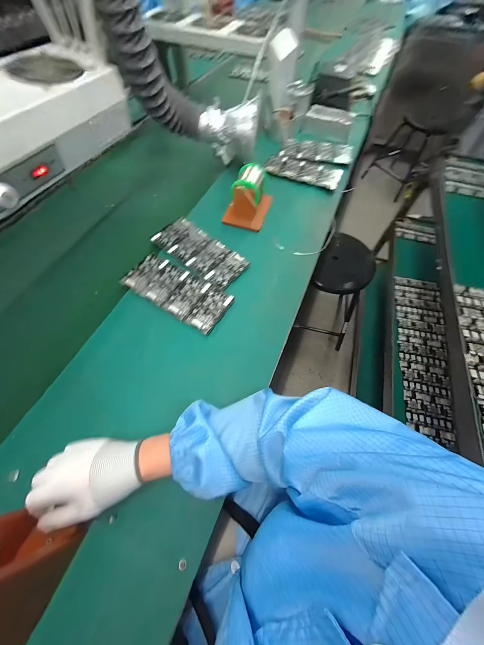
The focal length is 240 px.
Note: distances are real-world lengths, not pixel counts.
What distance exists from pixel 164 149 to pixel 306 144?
0.478 meters

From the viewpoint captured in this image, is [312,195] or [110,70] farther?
[312,195]

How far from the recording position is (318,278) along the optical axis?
94.6 centimetres

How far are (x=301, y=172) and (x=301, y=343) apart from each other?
2.404 ft

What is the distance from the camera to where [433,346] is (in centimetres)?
80.0

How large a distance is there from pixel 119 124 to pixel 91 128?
6.5 cm

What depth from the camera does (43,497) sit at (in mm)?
294

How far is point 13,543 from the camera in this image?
313mm

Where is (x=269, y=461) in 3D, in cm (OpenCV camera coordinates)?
(3.6, 18.4, 31.6)

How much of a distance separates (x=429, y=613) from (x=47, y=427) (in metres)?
0.486

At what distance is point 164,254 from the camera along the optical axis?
544mm

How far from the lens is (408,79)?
170.8 cm

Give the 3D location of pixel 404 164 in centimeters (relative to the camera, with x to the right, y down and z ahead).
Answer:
(122.7, -119.5, 180.9)

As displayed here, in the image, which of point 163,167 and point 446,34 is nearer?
point 163,167

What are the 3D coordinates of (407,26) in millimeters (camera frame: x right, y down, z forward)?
(1066, -1907, 1538)

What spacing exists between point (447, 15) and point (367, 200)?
107.1 centimetres

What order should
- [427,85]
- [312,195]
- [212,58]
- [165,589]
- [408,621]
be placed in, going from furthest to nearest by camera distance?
[427,85]
[212,58]
[312,195]
[165,589]
[408,621]

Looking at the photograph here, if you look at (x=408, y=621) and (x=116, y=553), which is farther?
(x=116, y=553)

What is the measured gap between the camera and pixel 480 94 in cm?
71.5

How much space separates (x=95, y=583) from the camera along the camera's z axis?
0.945 ft

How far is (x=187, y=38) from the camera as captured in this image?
76.1 centimetres

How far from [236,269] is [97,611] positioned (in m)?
0.539

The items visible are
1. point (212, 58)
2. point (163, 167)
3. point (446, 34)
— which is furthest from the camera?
point (446, 34)
